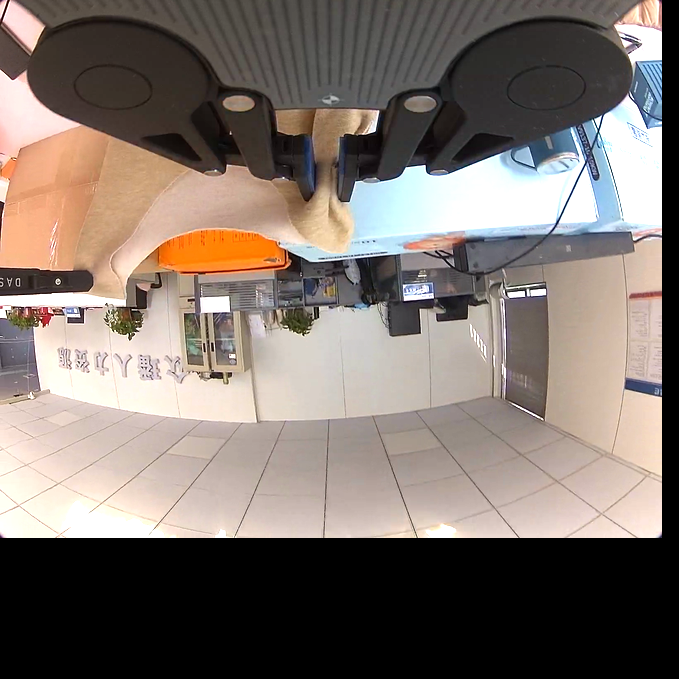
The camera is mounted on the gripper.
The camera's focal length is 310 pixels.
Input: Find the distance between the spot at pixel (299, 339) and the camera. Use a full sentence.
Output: From the viewpoint of this photo, the spot at pixel (299, 339) is 12.9 ft away.
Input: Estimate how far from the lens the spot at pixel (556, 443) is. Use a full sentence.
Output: The camera sees the spot at pixel (556, 443) at a depth of 6.7 ft.
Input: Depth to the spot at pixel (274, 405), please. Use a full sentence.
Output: The distance from the camera to the spot at pixel (274, 405) is 12.6 ft.
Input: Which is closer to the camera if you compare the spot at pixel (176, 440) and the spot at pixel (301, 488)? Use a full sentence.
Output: Measured from the camera, the closer of the spot at pixel (176, 440) and the spot at pixel (301, 488) is the spot at pixel (301, 488).
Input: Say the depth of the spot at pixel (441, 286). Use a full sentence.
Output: The depth of the spot at pixel (441, 286) is 7.8 ft.
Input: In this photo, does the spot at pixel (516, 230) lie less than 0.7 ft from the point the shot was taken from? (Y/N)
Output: N
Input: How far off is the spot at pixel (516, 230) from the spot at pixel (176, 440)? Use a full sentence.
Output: The distance separating the spot at pixel (176, 440) and the spot at pixel (516, 230) is roughly 13.0 ft.
